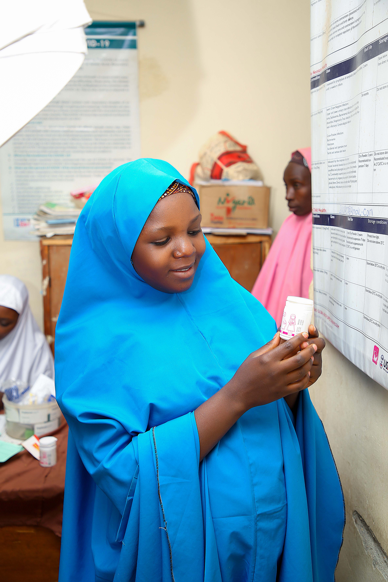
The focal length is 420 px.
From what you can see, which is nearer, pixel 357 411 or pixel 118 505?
pixel 118 505

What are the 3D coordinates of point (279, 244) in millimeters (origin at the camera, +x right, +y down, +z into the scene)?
(550, -296, 2727)

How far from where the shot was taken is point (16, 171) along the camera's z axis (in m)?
3.22

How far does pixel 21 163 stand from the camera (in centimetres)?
322

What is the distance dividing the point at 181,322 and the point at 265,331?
247 mm

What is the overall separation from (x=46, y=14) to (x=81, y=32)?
0.10 meters

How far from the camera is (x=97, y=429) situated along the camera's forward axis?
0.95 metres

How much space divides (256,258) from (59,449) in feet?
5.97

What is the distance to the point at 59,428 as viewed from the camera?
1874 millimetres

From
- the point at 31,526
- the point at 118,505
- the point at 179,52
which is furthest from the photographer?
the point at 179,52

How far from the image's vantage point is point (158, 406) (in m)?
0.94

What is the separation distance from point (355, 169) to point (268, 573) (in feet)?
3.15

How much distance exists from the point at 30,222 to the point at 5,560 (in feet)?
7.62

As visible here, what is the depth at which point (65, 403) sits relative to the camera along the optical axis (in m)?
0.98

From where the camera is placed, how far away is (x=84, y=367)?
39.5 inches

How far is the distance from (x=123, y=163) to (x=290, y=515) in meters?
2.94

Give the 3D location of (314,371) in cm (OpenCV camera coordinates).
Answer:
(28, 19, 100)

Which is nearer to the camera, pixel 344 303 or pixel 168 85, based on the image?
pixel 344 303

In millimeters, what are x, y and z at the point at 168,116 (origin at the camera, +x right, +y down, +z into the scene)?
(-194, -1326, 3221)

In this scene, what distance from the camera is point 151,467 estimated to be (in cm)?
88

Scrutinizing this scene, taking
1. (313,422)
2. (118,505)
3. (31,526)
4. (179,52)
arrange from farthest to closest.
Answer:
1. (179,52)
2. (31,526)
3. (313,422)
4. (118,505)

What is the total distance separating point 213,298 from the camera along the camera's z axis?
3.66ft

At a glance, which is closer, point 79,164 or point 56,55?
point 56,55
